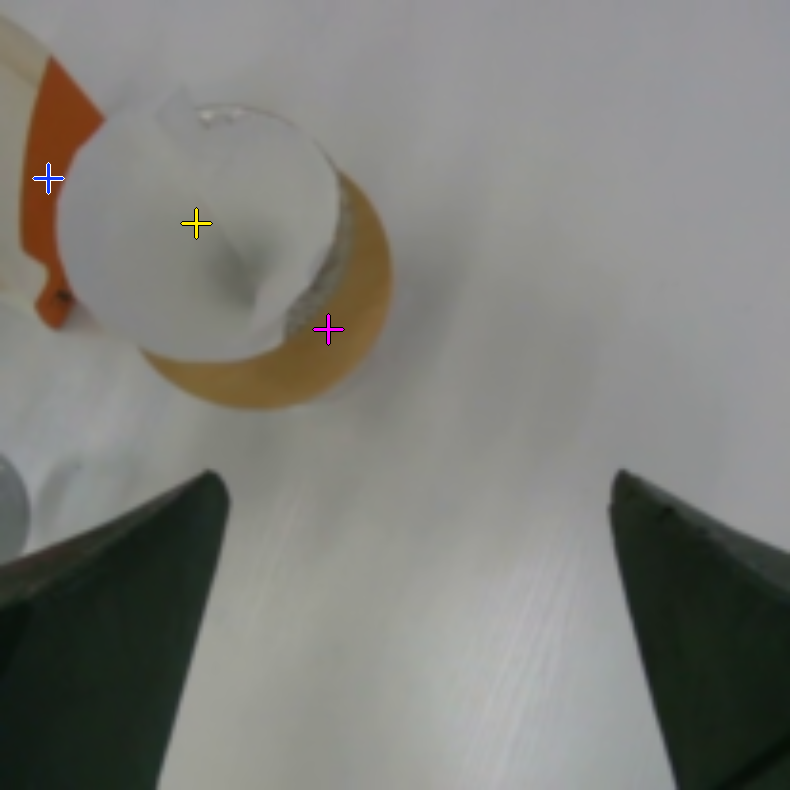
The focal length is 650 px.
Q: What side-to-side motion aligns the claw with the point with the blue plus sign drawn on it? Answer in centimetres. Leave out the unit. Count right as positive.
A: -20
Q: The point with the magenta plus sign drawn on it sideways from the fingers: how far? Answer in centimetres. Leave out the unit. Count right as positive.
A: -4
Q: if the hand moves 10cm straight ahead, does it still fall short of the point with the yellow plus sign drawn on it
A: yes
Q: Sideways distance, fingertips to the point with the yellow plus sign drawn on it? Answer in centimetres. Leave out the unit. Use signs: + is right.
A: -9
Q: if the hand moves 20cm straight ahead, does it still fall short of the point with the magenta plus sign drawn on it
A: no
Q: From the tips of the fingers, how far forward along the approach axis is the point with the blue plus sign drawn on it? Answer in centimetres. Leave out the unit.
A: 23
